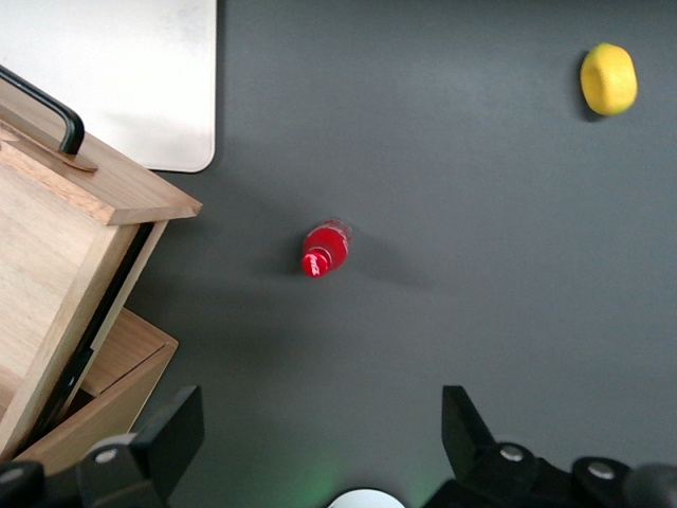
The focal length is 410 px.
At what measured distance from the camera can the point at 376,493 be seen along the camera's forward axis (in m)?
0.674

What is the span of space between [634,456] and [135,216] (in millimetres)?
780

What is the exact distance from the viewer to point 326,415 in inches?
25.81

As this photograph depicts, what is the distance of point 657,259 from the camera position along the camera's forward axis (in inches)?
22.58

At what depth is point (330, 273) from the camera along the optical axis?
0.607 metres

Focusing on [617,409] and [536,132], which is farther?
[617,409]

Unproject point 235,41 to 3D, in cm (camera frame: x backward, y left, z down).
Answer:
(-55.2, 14.7, -29.0)

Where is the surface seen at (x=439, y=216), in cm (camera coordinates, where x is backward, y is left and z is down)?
(-58.1, -13.7, -5.4)

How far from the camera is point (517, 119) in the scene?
0.548 m

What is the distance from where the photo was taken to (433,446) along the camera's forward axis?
65.4 centimetres

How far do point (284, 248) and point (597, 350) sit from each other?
493 mm

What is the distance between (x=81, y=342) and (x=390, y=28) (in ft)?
1.669

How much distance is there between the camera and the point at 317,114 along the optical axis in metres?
0.564

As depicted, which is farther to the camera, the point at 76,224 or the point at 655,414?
the point at 655,414

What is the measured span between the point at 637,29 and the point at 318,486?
81.5 centimetres

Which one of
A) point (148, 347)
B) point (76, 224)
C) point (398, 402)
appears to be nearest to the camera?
point (76, 224)

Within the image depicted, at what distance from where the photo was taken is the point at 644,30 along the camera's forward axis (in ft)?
1.695

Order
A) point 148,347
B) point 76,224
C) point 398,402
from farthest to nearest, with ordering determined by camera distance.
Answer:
point 398,402
point 148,347
point 76,224

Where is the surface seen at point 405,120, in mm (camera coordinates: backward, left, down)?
(-558, -85, -184)

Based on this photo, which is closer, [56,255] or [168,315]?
[56,255]

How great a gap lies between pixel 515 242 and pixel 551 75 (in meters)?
0.227

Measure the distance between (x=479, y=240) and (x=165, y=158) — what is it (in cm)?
46.9

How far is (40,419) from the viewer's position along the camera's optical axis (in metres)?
0.355
